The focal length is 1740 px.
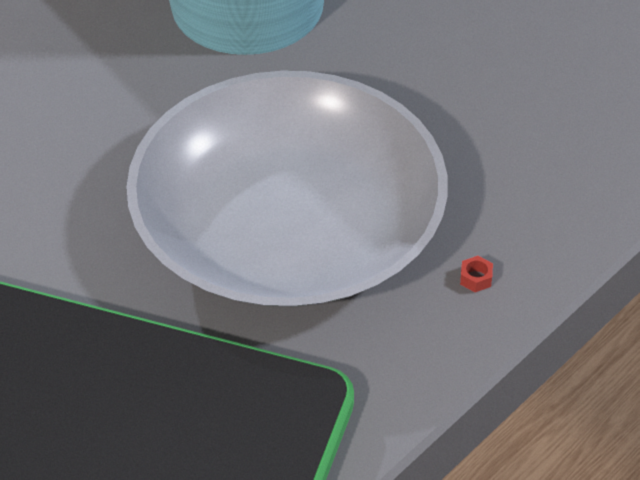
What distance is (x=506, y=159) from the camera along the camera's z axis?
57.5 centimetres

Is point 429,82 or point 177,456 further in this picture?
point 429,82

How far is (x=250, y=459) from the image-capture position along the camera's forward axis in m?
0.487

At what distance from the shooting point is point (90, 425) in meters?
0.495

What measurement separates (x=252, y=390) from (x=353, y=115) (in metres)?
0.113

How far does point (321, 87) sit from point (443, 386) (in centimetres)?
11.7

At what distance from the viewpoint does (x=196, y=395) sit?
1.647 ft

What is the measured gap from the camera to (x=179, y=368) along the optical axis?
0.508m

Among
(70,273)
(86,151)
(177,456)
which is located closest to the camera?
(177,456)

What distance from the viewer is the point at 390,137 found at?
0.565 meters

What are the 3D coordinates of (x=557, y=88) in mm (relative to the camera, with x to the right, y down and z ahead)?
(82, -52, 597)

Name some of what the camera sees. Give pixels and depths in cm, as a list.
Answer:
- nut [479, 267]: 54.2 cm

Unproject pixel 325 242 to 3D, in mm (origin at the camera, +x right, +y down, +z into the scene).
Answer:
(2, 1, 546)

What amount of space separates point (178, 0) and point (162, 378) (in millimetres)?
156

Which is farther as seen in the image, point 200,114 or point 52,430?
point 200,114

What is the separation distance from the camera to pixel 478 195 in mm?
565

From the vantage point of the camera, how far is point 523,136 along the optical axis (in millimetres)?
582

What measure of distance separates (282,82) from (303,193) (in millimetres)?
41
